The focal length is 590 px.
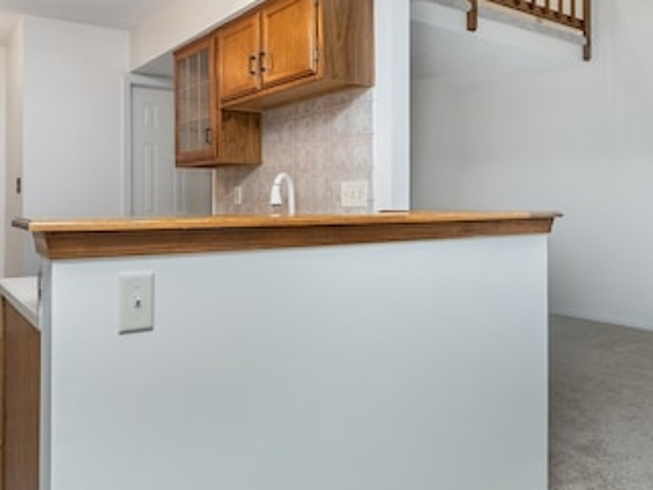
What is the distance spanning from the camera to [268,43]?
9.66 feet

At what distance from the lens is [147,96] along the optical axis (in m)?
4.46

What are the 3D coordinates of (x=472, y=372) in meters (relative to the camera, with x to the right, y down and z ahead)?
(0.41, 0.37, 1.81)

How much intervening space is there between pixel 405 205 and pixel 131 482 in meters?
1.96

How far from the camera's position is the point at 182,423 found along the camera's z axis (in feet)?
4.03

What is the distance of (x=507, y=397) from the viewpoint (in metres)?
1.93

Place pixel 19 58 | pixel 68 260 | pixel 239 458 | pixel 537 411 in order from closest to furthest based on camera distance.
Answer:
pixel 68 260
pixel 239 458
pixel 537 411
pixel 19 58

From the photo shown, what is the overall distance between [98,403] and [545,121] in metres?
5.10

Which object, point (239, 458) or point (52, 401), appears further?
point (239, 458)

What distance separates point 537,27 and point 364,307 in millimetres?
3835

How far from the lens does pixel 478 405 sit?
1840 millimetres

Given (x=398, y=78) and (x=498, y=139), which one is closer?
(x=398, y=78)

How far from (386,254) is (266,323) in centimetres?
40

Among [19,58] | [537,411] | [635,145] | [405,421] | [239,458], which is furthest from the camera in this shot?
[635,145]

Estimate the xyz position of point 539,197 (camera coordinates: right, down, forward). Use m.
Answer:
(1.89, -0.45, 5.55)

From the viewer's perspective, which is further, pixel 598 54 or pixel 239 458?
pixel 598 54

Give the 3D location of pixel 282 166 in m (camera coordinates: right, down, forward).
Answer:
(-0.28, -0.48, 3.49)

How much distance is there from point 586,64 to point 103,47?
393 cm

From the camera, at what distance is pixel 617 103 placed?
4.95 metres

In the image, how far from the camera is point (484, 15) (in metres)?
3.97

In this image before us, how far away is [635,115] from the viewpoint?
4881mm

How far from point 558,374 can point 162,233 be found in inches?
129

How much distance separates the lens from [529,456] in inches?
80.0
